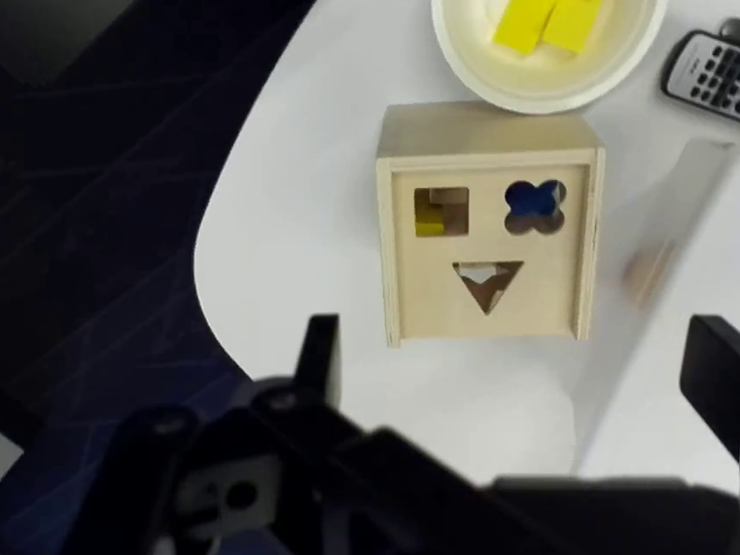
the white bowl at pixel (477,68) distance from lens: 43 cm
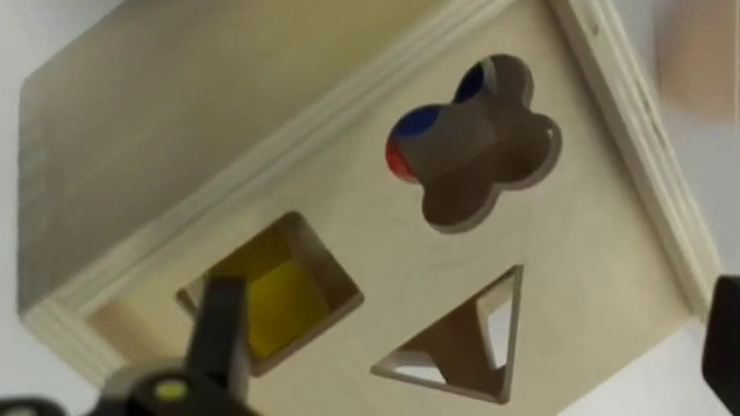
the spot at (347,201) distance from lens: 18 cm
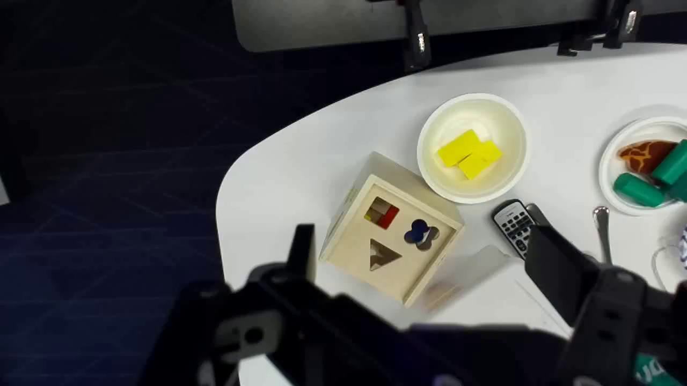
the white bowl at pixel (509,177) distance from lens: 53 cm
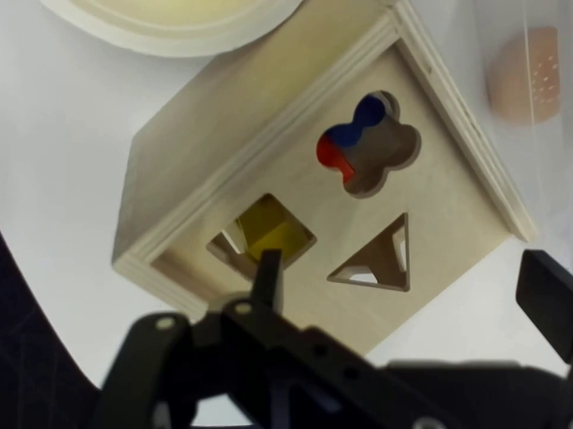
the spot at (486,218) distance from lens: 19 cm
